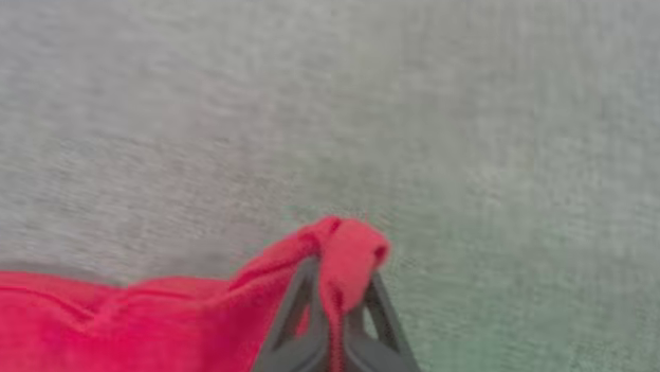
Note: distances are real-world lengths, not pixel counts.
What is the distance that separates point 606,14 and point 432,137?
0.270 ft

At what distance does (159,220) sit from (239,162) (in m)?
0.03

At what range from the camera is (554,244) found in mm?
152

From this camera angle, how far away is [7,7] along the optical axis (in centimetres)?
17.9

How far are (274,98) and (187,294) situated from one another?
0.222ft

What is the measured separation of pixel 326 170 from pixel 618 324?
94 millimetres

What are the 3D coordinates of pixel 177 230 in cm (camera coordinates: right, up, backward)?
(-4.4, -1.3, -15.2)

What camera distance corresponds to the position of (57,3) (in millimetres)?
180

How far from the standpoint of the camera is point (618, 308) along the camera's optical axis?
147 mm

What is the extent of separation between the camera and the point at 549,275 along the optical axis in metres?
0.15

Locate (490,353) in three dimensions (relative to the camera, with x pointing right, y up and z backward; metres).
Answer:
(0.044, -0.046, -0.142)

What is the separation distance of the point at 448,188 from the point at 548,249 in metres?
0.03

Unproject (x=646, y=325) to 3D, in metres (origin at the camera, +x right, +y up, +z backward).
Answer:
(0.090, -0.040, -0.146)

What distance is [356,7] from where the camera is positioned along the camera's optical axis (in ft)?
0.59

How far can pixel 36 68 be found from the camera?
170 mm

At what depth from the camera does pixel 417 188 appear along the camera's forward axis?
6.20 inches

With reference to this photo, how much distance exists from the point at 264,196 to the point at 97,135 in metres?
0.06

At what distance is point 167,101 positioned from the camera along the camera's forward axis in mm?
166
